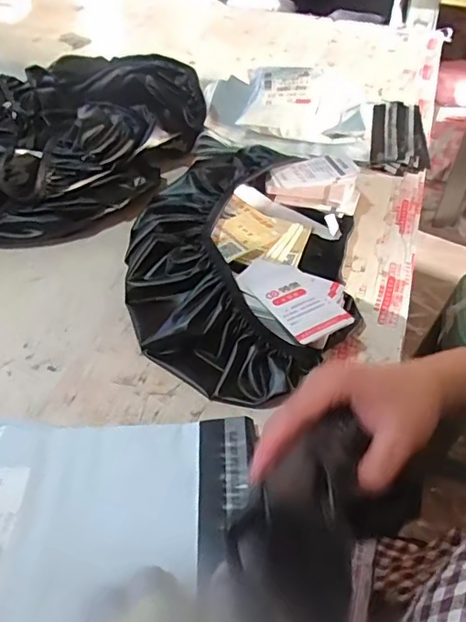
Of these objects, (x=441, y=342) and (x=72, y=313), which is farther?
(x=441, y=342)

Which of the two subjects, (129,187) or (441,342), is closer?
(129,187)

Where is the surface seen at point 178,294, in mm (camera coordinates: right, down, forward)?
(-57, -16, 562)

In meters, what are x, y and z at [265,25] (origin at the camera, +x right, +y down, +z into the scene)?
(0.074, -0.620, 1.187)

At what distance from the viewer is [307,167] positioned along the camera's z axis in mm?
688

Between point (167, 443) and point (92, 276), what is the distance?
24.6cm

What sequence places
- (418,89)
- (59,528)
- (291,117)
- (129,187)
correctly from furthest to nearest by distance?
(418,89) > (291,117) > (129,187) > (59,528)

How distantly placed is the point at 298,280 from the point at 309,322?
0.220ft

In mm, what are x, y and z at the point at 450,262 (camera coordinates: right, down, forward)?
(843, -183, 1978)

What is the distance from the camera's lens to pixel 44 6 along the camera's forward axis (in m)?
1.46

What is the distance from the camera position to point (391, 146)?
0.79 m

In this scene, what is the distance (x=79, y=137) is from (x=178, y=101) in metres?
0.16

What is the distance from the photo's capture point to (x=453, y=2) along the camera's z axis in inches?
59.32

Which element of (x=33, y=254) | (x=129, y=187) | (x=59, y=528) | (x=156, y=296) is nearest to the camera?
(x=59, y=528)

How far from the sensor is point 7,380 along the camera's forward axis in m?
0.51

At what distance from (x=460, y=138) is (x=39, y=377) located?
186.0 cm

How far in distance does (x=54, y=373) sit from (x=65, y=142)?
0.34 m

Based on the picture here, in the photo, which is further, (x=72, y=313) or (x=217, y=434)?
(x=72, y=313)

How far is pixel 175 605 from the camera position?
31.6 centimetres

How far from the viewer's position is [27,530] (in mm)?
400

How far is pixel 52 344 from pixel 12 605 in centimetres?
25.1

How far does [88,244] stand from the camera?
2.152ft

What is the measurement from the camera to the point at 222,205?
64.6 centimetres
